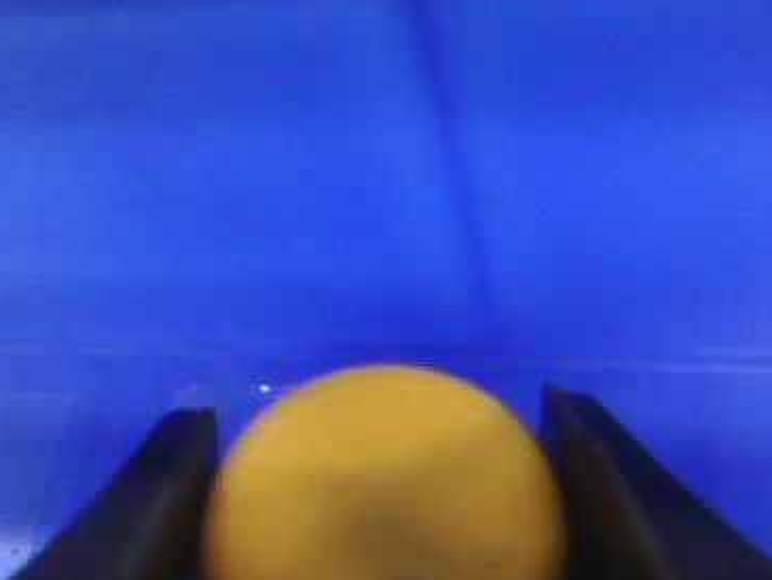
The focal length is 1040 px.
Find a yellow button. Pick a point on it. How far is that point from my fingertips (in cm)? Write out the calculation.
Where the fingertips would meet: pixel (385, 482), depth ≈ 11.7 cm
Yellow button: pixel (388, 538), depth ≈ 9.1 cm
Ahead = object depth - fingertip depth = 9.1 - 11.7 = -2.6 cm
Right of the fingertips ≈ 0.0 cm
Down from the fingertips ≈ -0.2 cm
Distance = √(ahead² + right² + down²) = √((-2.6)² + 0.0² + (-0.2)²) = 2.6 cm
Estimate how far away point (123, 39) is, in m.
0.147
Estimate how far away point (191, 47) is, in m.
0.147
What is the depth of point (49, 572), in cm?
8.1
